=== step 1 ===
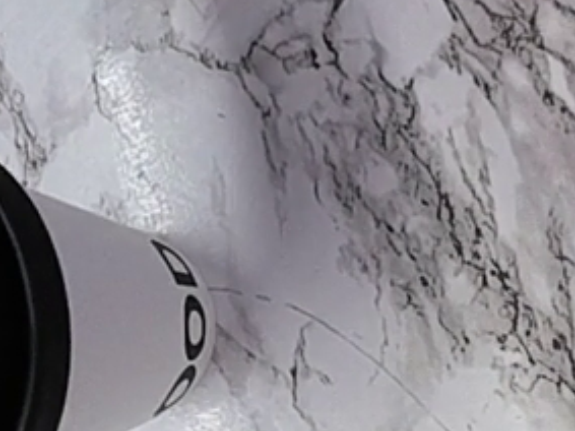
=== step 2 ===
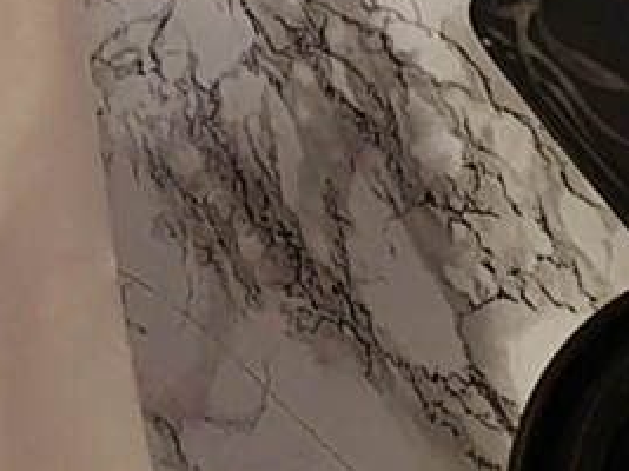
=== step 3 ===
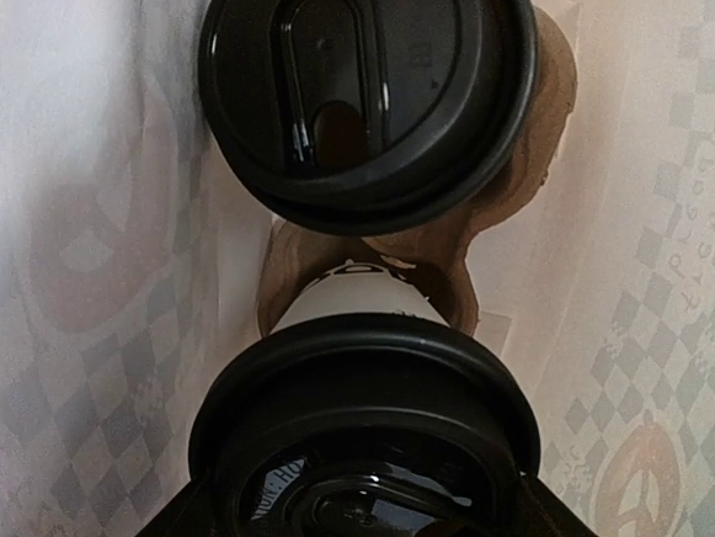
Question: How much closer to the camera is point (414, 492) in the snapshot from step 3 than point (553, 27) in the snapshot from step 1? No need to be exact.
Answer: 128 mm

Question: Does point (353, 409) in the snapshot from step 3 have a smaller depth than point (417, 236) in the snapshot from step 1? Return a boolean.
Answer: True

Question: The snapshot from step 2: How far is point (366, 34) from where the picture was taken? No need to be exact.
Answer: 295 mm

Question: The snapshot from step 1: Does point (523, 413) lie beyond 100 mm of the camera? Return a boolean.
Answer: True

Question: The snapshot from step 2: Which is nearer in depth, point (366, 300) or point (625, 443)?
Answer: Point (625, 443)

